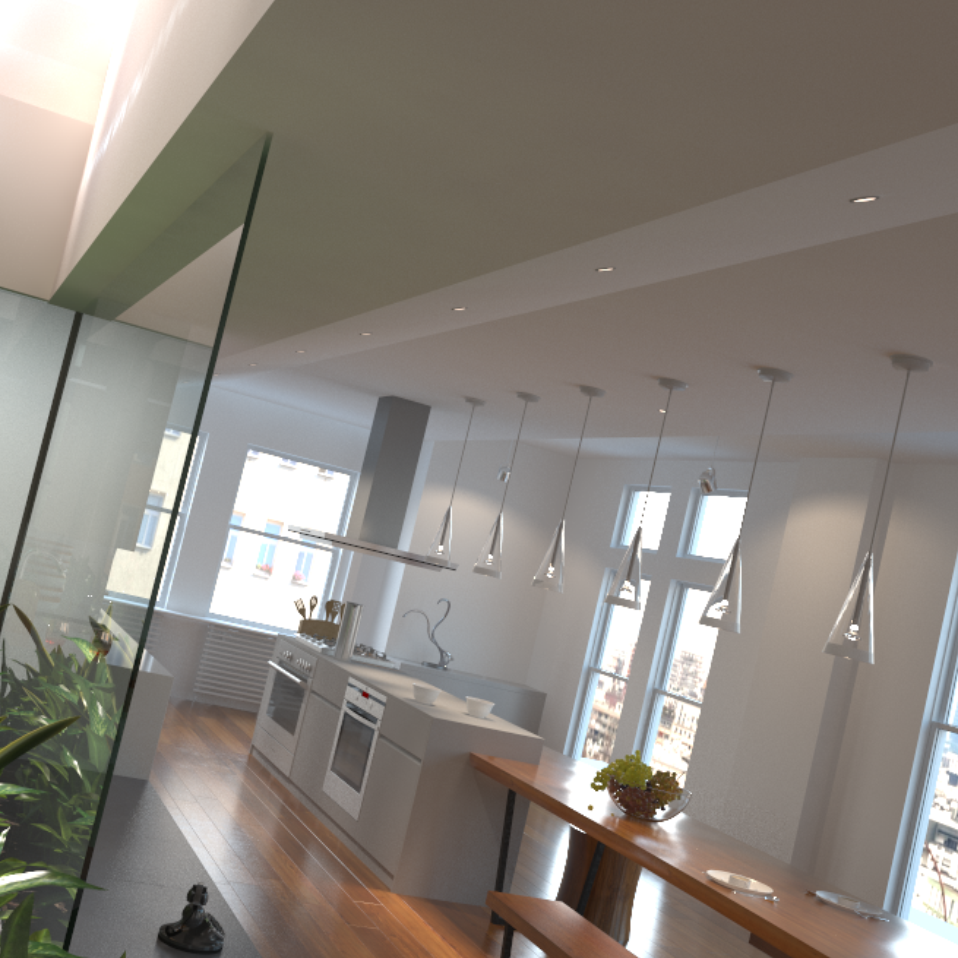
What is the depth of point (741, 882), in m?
4.38
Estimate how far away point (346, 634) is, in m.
7.90
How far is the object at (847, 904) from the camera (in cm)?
448.0
